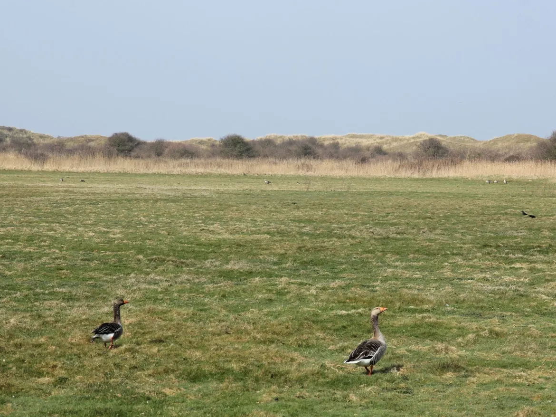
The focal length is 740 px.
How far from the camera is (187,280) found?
49.4ft

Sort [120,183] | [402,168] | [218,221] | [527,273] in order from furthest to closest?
[402,168] > [120,183] > [218,221] > [527,273]

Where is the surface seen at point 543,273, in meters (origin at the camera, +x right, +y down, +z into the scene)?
(5.84, 1.43, 16.01)

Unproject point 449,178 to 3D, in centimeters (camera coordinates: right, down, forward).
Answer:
(1325, -229, 5636)

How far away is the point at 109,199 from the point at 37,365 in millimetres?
25982

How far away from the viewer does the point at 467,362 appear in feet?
30.4

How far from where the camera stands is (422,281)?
49.7 ft

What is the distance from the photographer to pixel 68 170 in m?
63.3

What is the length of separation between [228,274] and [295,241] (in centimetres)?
533

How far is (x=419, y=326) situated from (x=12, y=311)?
6.37m

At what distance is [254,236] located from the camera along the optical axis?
21992 millimetres

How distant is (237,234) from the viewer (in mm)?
22324

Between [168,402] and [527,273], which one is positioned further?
[527,273]

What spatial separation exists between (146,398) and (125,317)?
3.79 metres

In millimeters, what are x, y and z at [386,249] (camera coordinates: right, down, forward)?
(2931, 1099, 19872)

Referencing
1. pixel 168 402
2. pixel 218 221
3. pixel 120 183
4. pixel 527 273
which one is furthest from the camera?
pixel 120 183

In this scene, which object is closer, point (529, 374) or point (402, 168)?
point (529, 374)

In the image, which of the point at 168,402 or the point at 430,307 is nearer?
the point at 168,402

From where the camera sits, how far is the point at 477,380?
28.0 feet

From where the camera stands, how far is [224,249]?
19.6 metres

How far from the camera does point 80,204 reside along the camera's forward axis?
103 ft

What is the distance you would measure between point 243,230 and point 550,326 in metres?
13.5

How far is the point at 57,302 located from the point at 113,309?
1.85 m
